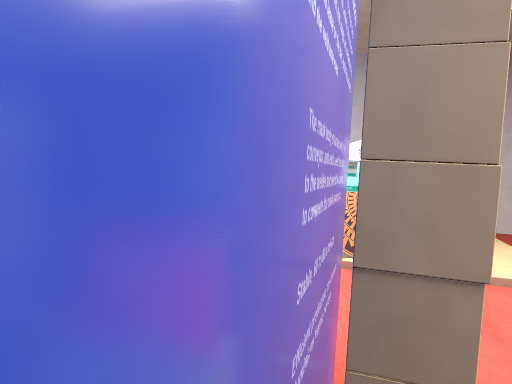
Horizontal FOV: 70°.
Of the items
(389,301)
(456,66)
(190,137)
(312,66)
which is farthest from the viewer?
(389,301)

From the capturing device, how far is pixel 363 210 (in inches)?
59.66

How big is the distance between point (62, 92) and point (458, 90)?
155.3 cm

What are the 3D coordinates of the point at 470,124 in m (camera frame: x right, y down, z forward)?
(0.808, -0.254, 1.389)

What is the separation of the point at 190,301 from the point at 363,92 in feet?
34.246

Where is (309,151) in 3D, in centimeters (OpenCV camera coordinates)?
(9.3, -7.1, 64.3)

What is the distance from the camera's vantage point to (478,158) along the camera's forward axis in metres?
1.386

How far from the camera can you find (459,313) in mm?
1436

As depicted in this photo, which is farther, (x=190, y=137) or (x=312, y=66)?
(x=312, y=66)

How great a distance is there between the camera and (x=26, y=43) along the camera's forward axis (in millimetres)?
120

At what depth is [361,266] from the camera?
1528 mm

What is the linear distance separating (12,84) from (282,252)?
1.354 ft

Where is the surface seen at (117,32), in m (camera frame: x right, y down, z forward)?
(-0.060, -0.069, 0.160)

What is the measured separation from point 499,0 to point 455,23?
0.514 feet

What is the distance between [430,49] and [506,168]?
30.443ft

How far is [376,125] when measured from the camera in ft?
4.893

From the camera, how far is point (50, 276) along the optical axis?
0.135 meters

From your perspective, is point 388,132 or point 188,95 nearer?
point 188,95

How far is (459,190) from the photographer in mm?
1404

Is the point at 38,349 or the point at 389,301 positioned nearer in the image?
the point at 38,349

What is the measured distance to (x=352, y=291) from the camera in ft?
5.110

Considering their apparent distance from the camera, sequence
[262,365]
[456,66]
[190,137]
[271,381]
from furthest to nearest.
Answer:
[456,66]
[271,381]
[262,365]
[190,137]

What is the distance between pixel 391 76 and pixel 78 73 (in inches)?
59.62
